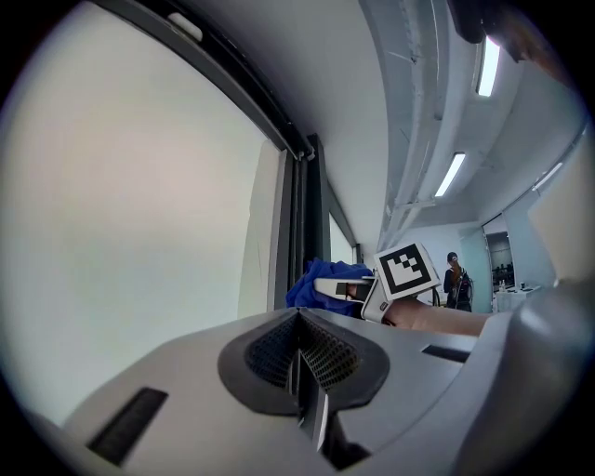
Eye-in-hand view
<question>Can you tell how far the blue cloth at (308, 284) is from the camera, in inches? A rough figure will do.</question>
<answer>about 10 in</answer>
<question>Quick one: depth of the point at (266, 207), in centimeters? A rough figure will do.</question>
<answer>about 33 cm</answer>
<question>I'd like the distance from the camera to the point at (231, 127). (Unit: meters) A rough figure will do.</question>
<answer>about 0.24 m</answer>
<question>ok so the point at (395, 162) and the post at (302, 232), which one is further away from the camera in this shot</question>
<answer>the point at (395, 162)</answer>
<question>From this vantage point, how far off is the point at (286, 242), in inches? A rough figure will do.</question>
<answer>about 12 in</answer>
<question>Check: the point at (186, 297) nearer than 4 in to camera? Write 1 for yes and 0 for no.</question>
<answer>0</answer>
